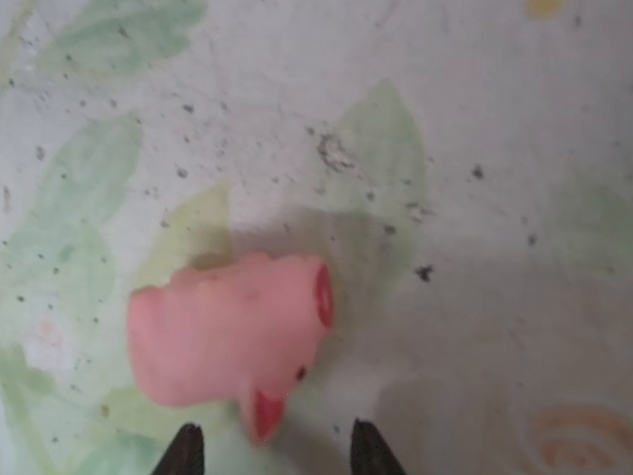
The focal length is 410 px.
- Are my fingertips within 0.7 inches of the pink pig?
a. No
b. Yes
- a
